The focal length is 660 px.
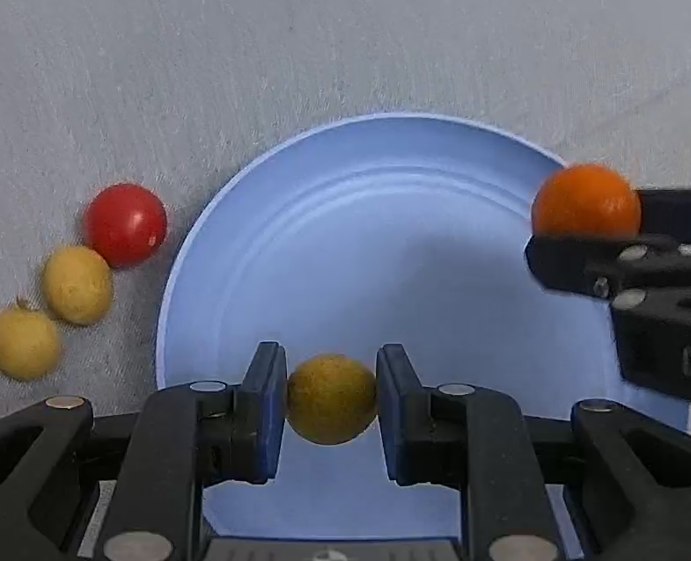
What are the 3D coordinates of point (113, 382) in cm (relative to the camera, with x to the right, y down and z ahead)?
(-8.1, 3.7, 21.8)

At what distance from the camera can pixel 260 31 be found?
11.48 inches

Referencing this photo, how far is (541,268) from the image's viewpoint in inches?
7.45

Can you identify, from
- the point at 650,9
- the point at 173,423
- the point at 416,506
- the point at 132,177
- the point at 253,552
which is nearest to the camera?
the point at 253,552

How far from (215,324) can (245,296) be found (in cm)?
1.7

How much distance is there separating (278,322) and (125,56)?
0.473ft

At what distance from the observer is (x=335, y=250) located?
0.811 feet

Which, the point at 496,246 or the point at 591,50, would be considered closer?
the point at 496,246

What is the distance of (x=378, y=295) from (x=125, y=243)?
95 mm

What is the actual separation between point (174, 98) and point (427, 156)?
0.112m

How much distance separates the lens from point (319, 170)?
0.806ft

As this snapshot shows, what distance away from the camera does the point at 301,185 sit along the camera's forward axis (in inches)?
9.58

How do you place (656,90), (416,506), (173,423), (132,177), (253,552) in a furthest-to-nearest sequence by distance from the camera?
(656,90), (132,177), (416,506), (173,423), (253,552)

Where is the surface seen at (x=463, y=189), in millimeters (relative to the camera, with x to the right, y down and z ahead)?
(49, -37, 265)

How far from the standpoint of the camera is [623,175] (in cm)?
29.6

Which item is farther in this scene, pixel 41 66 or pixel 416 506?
pixel 41 66

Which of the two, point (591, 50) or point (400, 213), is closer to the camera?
point (400, 213)

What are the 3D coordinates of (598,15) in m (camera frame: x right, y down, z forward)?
(0.150, -0.152, 0.340)

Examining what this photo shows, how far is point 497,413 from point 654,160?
257mm

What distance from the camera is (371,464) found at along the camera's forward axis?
8.46 inches

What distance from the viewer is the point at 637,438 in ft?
0.292

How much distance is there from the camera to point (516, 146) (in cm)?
26.0

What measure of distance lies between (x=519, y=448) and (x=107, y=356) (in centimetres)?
17.2
